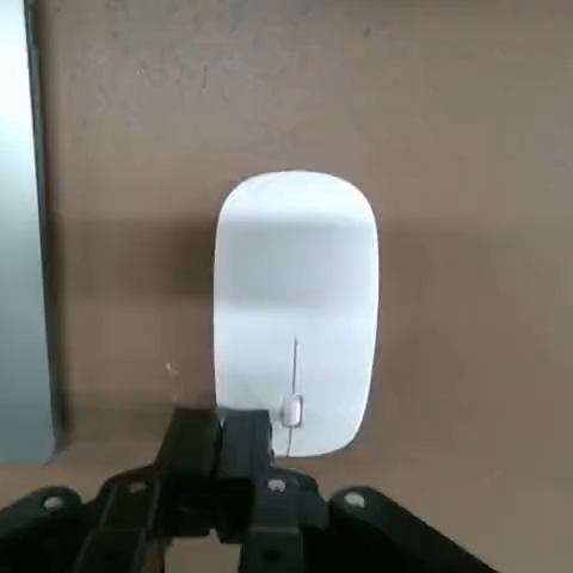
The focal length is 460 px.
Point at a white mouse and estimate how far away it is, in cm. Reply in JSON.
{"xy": [297, 238], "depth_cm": 16.4}
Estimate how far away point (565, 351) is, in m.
0.187
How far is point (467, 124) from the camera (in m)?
0.166
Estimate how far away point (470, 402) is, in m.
0.192
